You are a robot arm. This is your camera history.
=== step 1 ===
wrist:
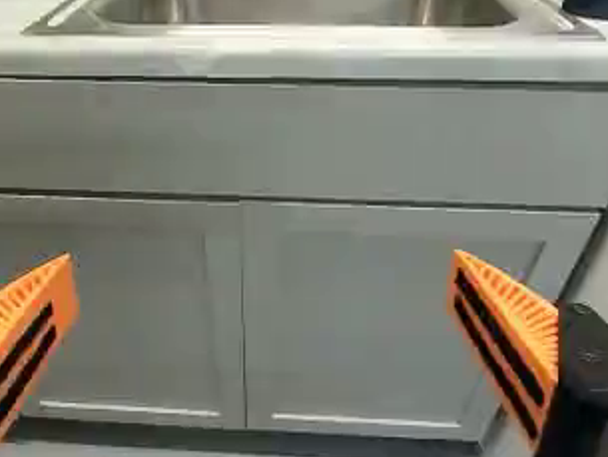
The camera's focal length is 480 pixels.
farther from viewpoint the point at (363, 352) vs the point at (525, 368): The point at (363, 352)
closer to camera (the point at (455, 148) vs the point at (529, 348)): The point at (529, 348)
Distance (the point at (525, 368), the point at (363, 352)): 28.1 in
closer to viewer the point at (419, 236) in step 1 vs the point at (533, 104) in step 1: The point at (533, 104) in step 1
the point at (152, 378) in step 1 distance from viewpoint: 34.8 in
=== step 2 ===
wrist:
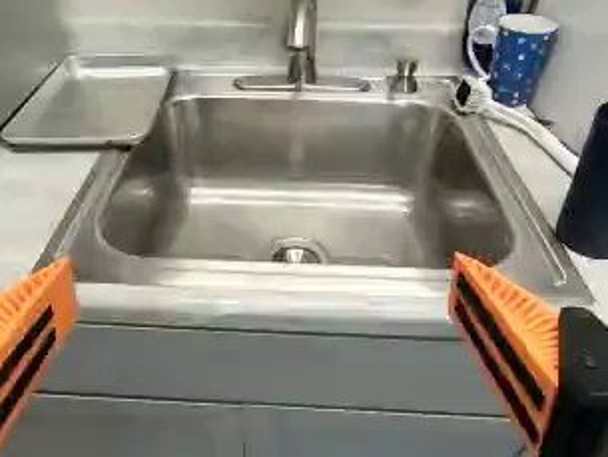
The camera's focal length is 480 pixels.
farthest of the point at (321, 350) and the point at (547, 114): The point at (547, 114)
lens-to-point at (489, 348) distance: 6.4 in
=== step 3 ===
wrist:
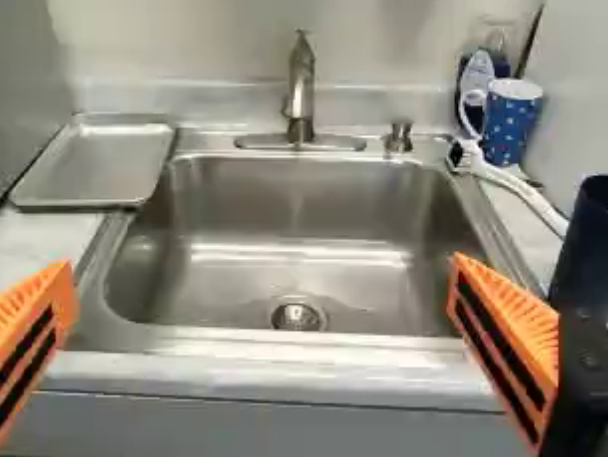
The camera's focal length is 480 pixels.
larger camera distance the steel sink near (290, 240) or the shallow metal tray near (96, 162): The steel sink
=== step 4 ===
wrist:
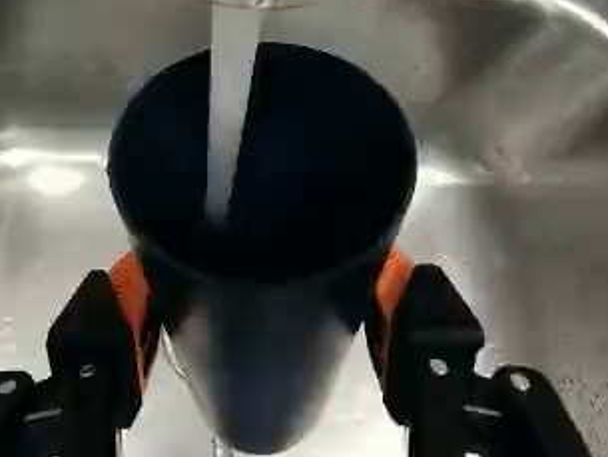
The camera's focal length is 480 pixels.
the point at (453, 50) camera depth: 14.4 in
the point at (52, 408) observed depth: 4.7 in
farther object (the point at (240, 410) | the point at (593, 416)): The point at (593, 416)
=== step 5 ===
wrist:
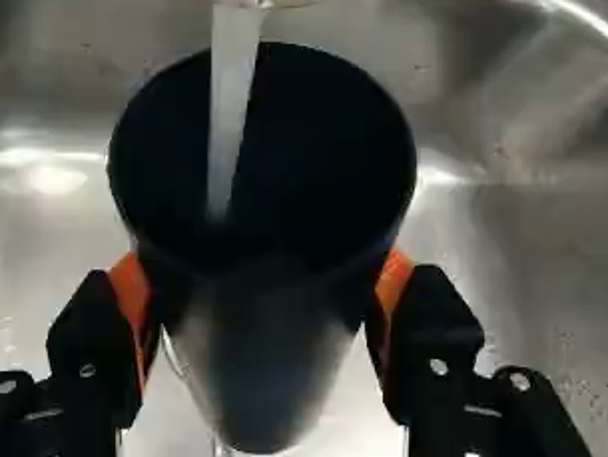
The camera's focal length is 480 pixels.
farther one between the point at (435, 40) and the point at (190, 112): The point at (435, 40)
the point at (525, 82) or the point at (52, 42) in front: The point at (52, 42)
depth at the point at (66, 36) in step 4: 12.7 in
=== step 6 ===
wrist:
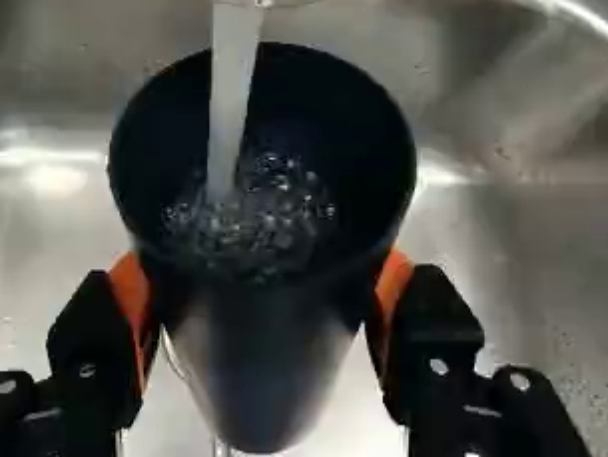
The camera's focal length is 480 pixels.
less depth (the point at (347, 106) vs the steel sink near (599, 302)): The point at (347, 106)
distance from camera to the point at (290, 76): 5.9 in
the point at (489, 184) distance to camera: 18.6 in
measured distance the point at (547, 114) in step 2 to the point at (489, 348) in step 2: 30.8 in
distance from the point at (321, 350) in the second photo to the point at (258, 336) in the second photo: 3.0 in
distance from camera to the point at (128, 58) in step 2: 35.9 in
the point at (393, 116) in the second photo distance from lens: 34.9 in
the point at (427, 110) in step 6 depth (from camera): 17.0 in
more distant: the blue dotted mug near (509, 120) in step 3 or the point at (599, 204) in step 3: The blue dotted mug near (509, 120) in step 3
